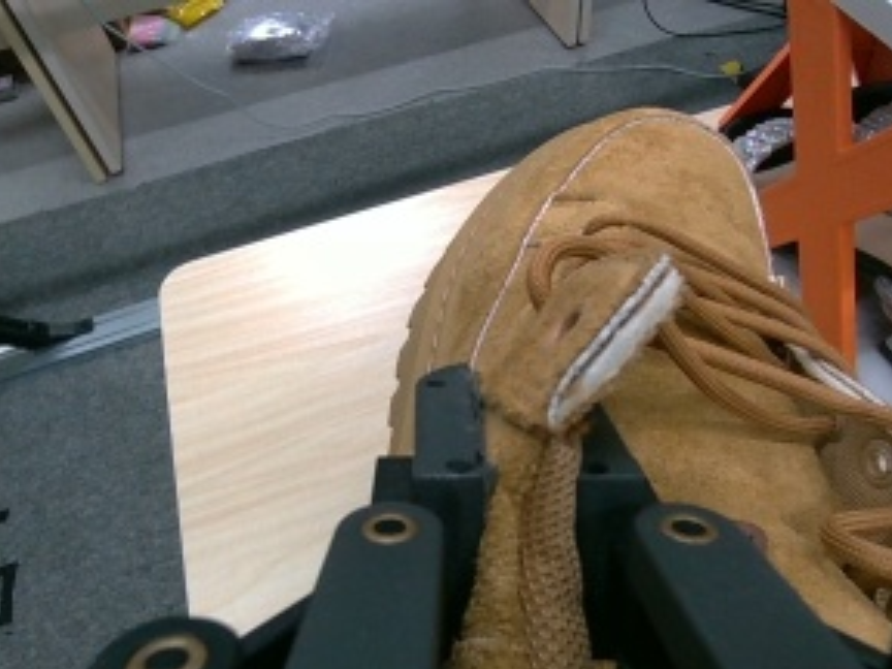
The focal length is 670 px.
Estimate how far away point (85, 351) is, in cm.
127.1
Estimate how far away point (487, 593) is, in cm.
7.8
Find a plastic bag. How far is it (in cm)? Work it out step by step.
Location: (280, 35)
Opposite edges: (227, 37), (326, 37)
Size in the image = 326 - 227 = 99 px
Real size: about 27.7 cm
Distance = focal length * real size / size in the image = 670 * 27.7 / 99 = 187.5 cm
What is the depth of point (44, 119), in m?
1.774
